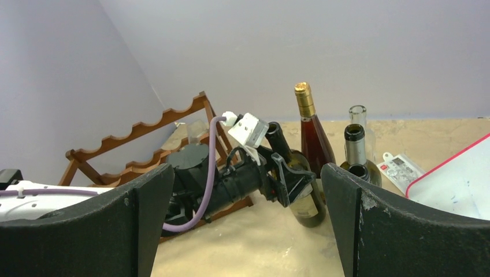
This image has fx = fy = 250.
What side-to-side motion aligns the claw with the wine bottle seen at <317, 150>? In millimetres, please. 142 mm to the right
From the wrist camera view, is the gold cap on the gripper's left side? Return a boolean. false
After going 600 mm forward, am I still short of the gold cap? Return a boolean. false
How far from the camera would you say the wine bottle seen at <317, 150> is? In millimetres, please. 521 mm
